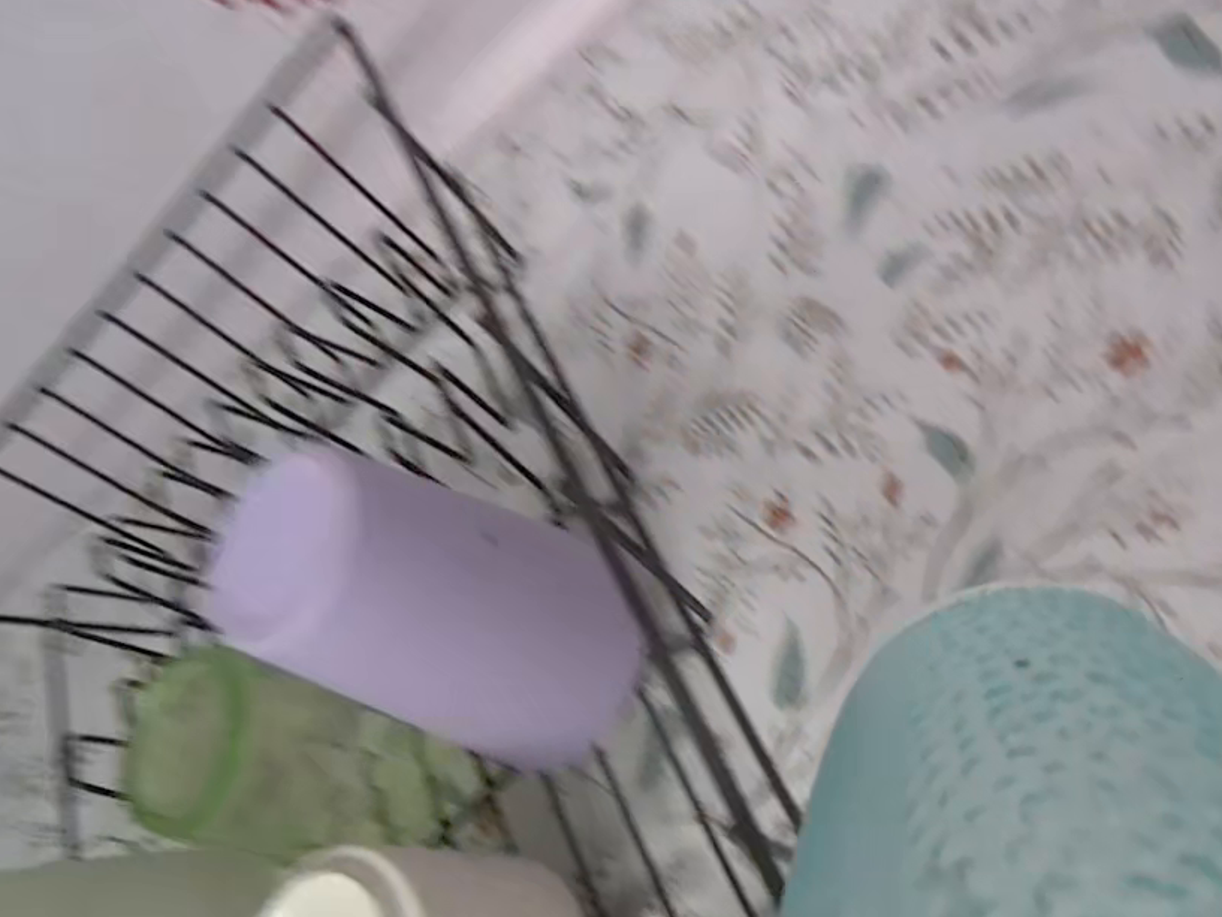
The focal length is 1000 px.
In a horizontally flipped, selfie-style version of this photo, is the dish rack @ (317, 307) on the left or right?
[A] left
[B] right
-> B
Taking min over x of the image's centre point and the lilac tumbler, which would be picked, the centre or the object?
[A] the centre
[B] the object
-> B
